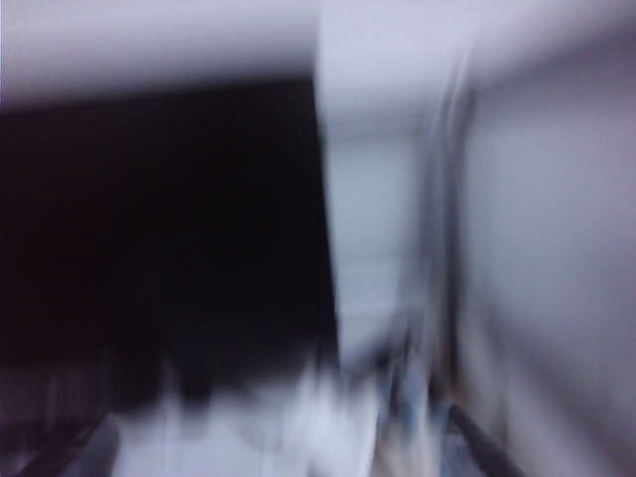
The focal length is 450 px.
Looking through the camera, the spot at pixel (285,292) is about 52.3 centimeters away.
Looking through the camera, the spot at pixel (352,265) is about 75.9 centimeters away.
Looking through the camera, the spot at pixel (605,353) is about 37.8 centimeters away.
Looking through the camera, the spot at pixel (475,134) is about 66.5 centimeters away.
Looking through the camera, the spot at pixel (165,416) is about 61.5 centimeters away.
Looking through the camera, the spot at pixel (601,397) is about 37.5 centimeters away.
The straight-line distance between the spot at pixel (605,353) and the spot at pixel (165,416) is 52.9 centimeters.
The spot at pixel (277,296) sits 52.3 centimeters from the camera.
